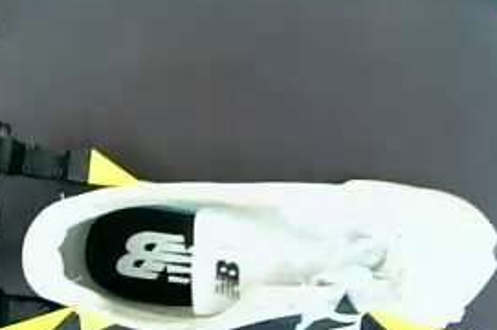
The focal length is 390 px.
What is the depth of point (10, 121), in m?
0.281
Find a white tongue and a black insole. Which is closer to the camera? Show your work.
White tongue: pixel (246, 248), depth ≈ 17.7 cm
Black insole: pixel (136, 246), depth ≈ 22.5 cm
Compare the depths: 17.7 < 22.5
Closer to the camera: white tongue
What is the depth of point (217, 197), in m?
0.183
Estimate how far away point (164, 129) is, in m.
0.277
